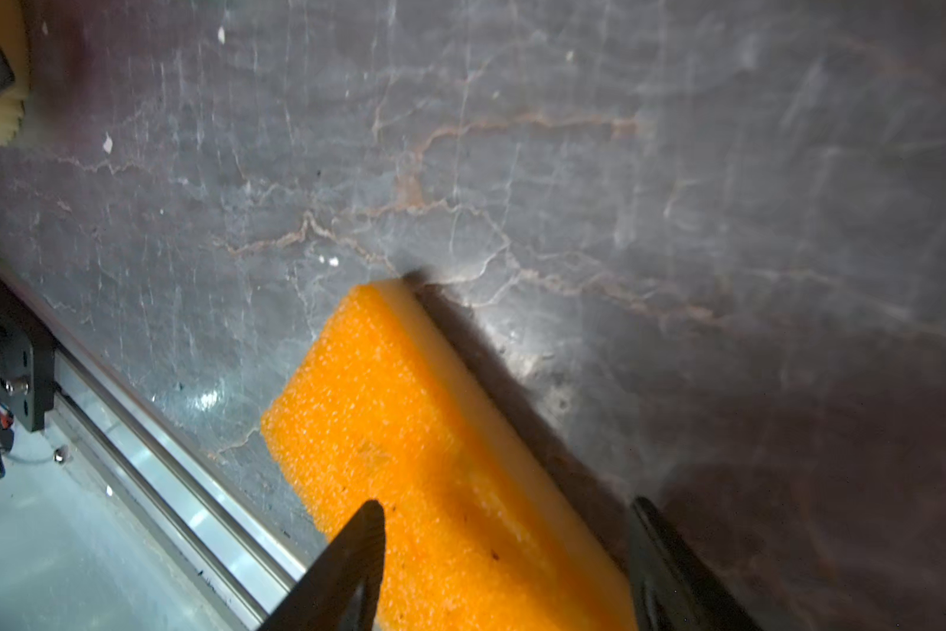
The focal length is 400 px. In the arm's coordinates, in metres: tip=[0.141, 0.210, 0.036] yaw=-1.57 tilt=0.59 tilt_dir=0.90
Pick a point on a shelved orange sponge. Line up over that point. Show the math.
Shelved orange sponge: at (504, 584)
Where the gripper would land: (504, 512)
Gap right in the image ~ 0.000 m
Gap up in the image ~ -0.018 m
Image right, in the arm's axes = (cos(yaw), sin(yaw)) = (cos(-1.57), sin(-1.57)) = (0.001, -1.000)
Image up, in the arm's axes = (-sin(yaw), cos(yaw)) = (1.000, 0.001)
Move = gap right * image right + gap up * image up = 0.000 * (0.001, -1.000) + (-0.018) * (1.000, 0.001) = (-0.018, 0.000) m
Goal = tip + move = (0.141, 0.210) + (-0.018, 0.000) = (0.123, 0.210) m
Length of the move = sqrt((-0.018)**2 + 0.000**2) = 0.018 m
Lined up before moving (within 0.02 m)? 0.018 < 0.02, so yes
